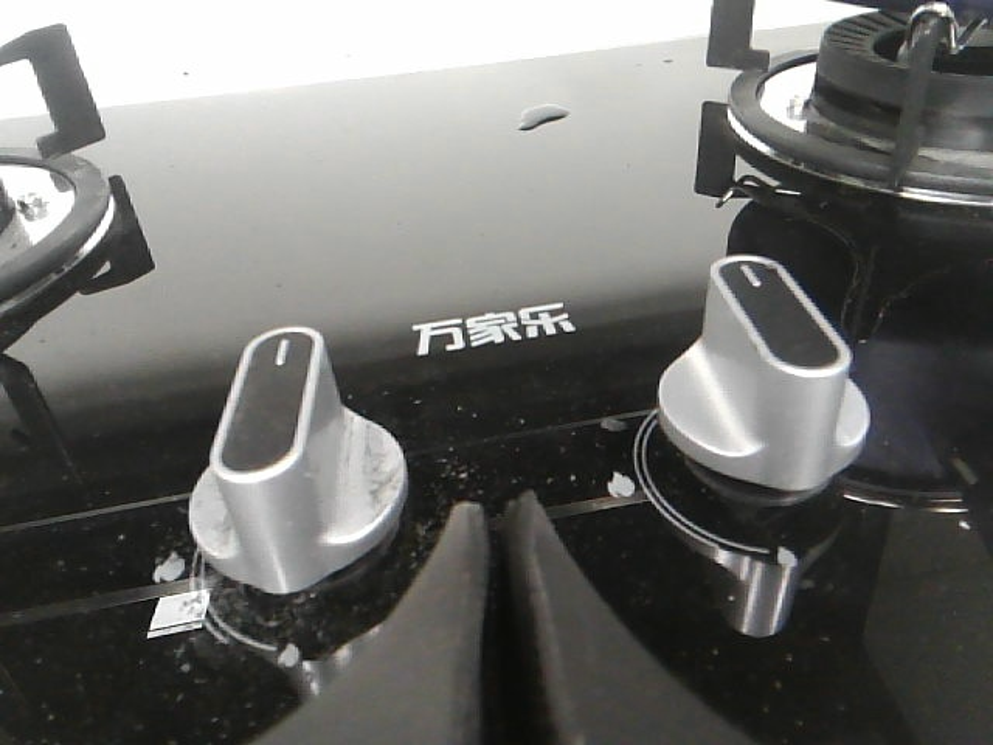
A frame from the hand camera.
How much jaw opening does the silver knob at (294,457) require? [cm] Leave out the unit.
3.9
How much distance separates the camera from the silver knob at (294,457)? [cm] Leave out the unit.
13.0
